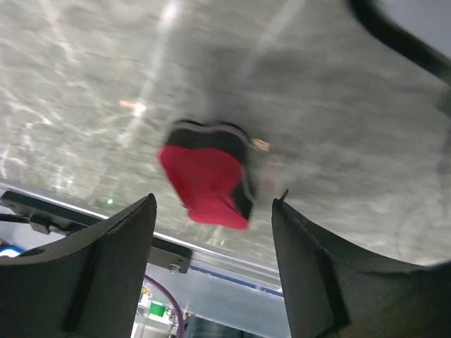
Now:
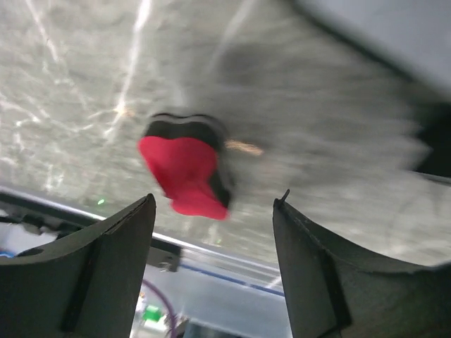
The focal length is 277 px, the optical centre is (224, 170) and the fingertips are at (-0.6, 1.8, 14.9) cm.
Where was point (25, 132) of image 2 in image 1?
[35, 134]
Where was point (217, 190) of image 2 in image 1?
[239, 201]
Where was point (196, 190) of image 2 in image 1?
[217, 201]
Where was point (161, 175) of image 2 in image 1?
[180, 185]
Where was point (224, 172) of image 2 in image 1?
[247, 183]
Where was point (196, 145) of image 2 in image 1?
[220, 156]
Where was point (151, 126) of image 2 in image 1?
[172, 134]
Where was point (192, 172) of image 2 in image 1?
[214, 183]
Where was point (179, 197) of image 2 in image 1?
[198, 207]
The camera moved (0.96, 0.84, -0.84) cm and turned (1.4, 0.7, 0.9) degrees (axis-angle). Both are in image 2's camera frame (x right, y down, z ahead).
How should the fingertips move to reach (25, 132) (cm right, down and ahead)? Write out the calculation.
In image 1: (35, 134)
Lens distortion: small
Without the rotation = (35, 134) rotated by (-1.4, -0.7, -0.9) degrees = (30, 144)
Shift in y = 144 - 132 = 12 px
Pixels from centre = 144 - 170 = -26 px
Depth = (focal length × move down - pixels from centre × move ahead) / shift = (277 × 0.84 - (-26) × (-0.84)) / 12 = (232.68 - 21.84) / 12 = 210.84 / 12 = 17.6 cm
Right of the camera ≈ -12.9 cm
Down from the camera ≈ -2.5 cm
Offset = (right, down, depth) - fingertips = (-12.9, -2.5, 17.6) - (-0.6, 1.8, 14.9) = (-12.3, -4.3, 2.7) cm
If I closed now, would that point be between the fingertips? no
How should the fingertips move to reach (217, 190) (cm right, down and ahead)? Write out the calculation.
In image 1: (239, 201)
Lens distortion: small
Without the rotation = (239, 201) rotated by (-1.4, -0.7, -0.9) degrees = (236, 208)
Shift in x = 236 - 217 = 19 px
Pixels from centre = 236 - 224 = 12 px
Depth = (focal length × move right - pixels from centre × move ahead) / shift = (277 × 0.96 - 12 × (-0.84)) / 19 = (265.92 - (-10.08)) / 19 = 276 / 19 = 14.5 cm
Right of the camera = (x - centre x) × depth / focal length = (217 - 224) × 14.5 / 277 = -0.4 cm
Down from the camera = (y - centre y) × depth / focal length = (190 - 170) × 14.5 / 277 = 1.0 cm
Offset = (right, down, depth) - fingertips = (-0.4, 1.0, 14.5) - (-0.6, 1.8, 14.9) = (0.2, -0.8, -0.4) cm
If I closed now, would that point be between the fingertips? yes
